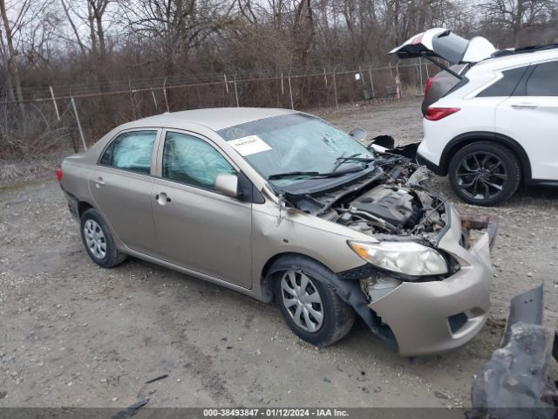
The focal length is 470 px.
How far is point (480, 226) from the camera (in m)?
3.697
